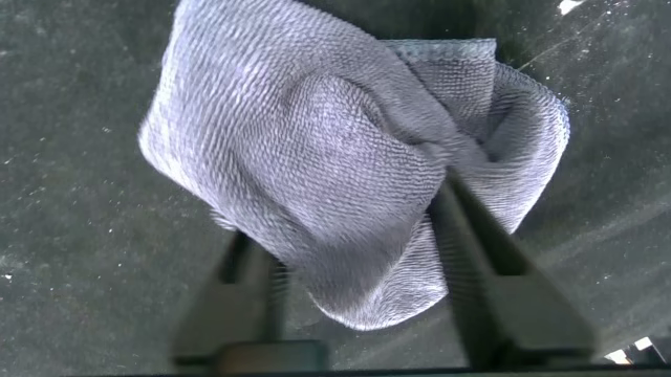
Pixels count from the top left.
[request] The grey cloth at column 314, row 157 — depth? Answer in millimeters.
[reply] 82 millimeters
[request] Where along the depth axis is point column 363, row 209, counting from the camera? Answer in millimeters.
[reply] 86 millimeters
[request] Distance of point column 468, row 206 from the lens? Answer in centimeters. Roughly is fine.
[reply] 9 centimeters
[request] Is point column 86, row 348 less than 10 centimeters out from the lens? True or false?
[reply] false
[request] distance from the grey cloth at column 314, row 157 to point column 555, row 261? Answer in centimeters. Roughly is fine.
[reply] 15 centimeters
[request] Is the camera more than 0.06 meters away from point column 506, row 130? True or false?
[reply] true
